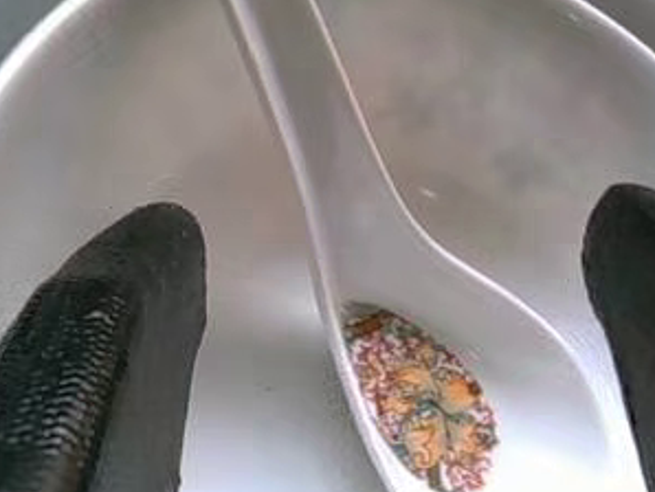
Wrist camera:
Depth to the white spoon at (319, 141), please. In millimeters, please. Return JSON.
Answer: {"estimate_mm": 140}
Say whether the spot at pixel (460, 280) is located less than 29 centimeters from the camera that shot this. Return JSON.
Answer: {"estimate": true}
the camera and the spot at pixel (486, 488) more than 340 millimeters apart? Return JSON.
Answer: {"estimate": false}
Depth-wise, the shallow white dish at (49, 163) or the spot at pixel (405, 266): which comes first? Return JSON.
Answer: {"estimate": "shallow white dish at (49, 163)"}
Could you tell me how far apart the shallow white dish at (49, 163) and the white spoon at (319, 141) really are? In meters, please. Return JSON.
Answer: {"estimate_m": 0.041}
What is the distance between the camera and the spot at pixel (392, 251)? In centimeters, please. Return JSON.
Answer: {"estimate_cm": 15.4}
